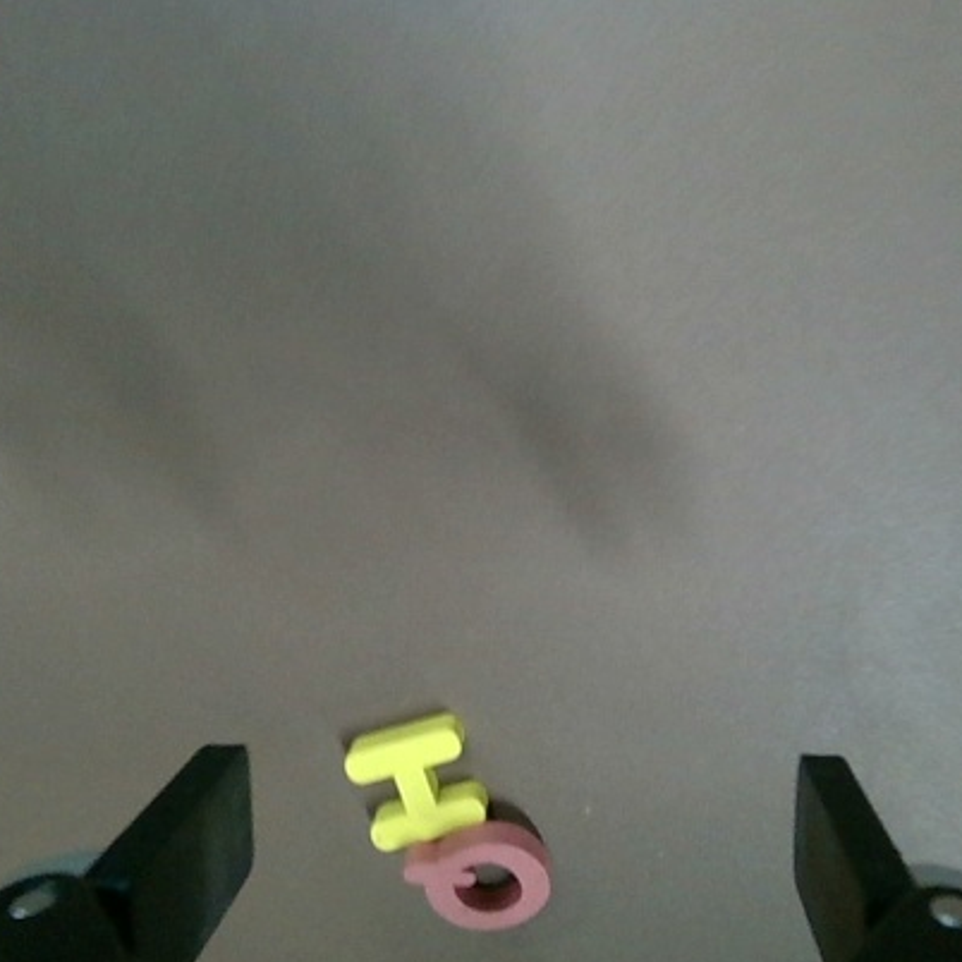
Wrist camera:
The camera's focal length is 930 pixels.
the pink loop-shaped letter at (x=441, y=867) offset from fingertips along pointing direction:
6.8 cm
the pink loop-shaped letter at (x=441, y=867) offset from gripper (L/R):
2.6 cm to the left
